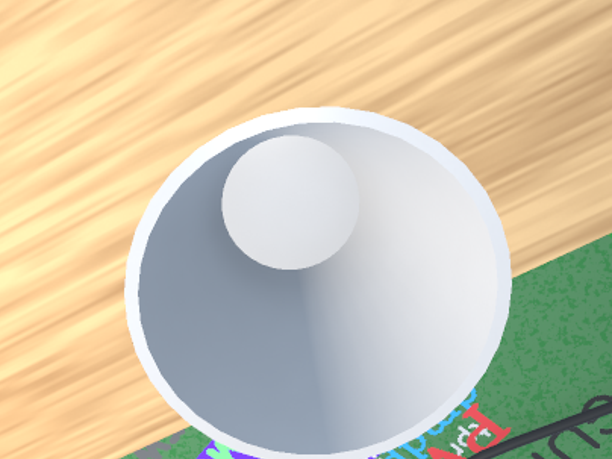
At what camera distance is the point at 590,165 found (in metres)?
0.221

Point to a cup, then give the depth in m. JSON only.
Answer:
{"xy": [317, 285], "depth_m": 0.203}

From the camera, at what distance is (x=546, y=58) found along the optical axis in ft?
0.683

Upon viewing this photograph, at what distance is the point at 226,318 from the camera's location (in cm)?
16.6

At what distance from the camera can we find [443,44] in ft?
0.667

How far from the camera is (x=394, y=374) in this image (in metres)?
0.147
